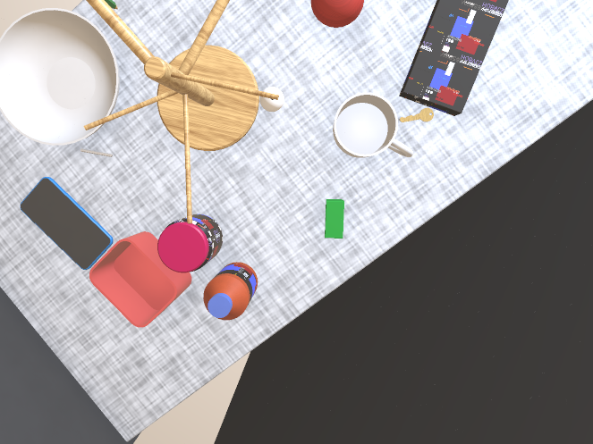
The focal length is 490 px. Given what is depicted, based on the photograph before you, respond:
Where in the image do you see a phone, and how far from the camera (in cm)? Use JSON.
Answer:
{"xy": [66, 222], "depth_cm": 76.1}

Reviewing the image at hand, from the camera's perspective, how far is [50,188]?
2.482 feet

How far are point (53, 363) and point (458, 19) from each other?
31.65 inches

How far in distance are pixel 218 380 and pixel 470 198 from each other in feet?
3.46

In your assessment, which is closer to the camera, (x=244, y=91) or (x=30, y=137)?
(x=244, y=91)

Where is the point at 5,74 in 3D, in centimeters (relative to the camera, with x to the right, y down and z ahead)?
(-43.7, -22.2, 71.5)

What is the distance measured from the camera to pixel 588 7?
2.272 ft

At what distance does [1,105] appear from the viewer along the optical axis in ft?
2.31

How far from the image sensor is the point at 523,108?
712mm

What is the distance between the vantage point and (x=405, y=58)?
713mm

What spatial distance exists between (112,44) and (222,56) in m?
0.18

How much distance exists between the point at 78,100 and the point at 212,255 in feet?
1.06

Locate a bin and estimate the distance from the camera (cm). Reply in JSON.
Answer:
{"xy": [138, 279], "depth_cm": 77.0}

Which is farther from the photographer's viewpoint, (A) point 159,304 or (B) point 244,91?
(A) point 159,304

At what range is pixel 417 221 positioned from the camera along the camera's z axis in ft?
2.42

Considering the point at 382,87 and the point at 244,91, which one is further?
the point at 382,87

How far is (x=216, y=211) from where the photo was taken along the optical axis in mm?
754

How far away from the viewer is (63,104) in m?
0.74

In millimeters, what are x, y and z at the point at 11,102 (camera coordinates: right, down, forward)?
(-432, -181, 720)

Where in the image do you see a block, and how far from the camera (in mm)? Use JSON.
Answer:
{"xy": [334, 218], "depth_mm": 704}

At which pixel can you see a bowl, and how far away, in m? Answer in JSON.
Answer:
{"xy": [55, 76], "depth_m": 0.740}
